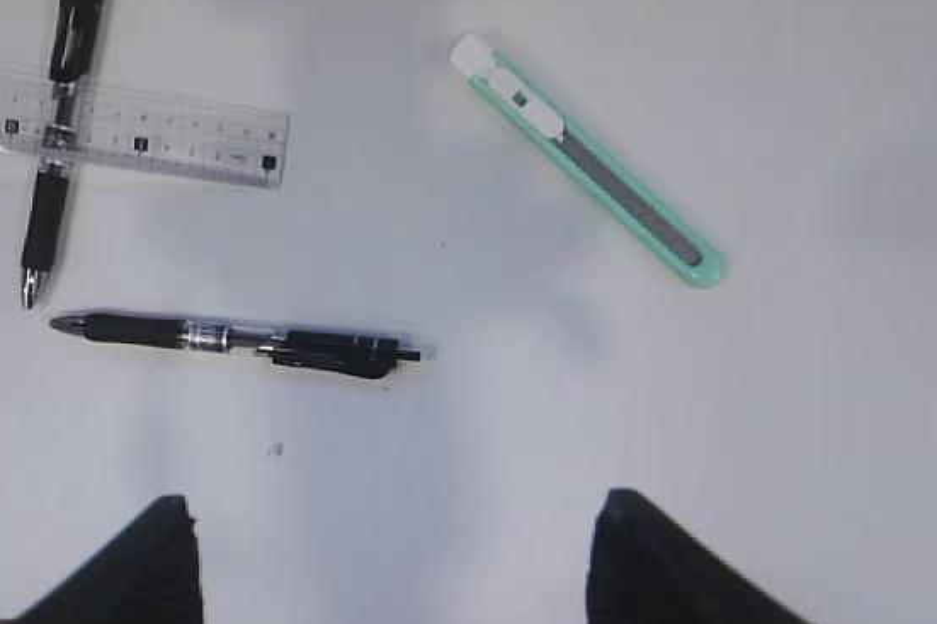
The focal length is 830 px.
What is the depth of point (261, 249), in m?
0.328
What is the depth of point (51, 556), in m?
0.339
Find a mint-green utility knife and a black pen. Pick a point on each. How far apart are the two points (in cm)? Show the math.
Mint-green utility knife: pixel (488, 72), depth ≈ 30.5 cm
Black pen: pixel (342, 352), depth ≈ 31.4 cm
Difference across the image ≈ 11.6 cm
Depth difference = 31.4 − 30.5 = 0.9 cm
Total distance = √(difference across the image² + depth difference²) = √(11.6² + 0.9²) = 11.6 cm
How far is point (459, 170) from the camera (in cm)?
31.8
